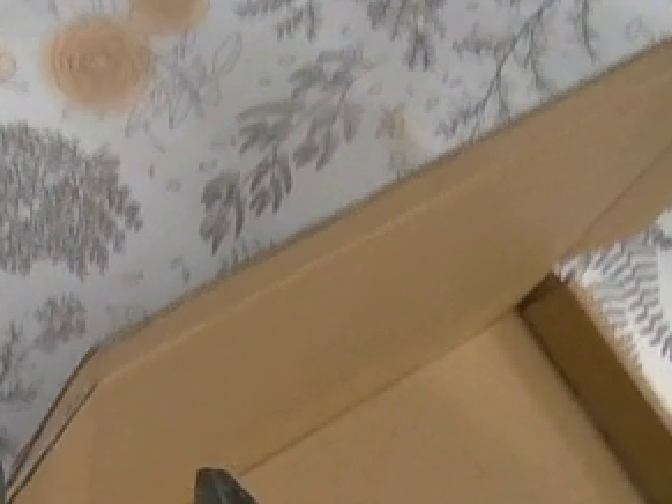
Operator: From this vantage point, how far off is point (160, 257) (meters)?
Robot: 0.358m
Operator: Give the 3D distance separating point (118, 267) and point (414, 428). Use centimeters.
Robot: 12.1cm
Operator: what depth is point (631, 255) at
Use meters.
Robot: 0.427m
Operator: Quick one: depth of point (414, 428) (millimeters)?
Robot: 367mm
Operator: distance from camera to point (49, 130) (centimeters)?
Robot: 36.1cm
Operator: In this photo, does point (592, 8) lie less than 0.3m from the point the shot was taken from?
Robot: no
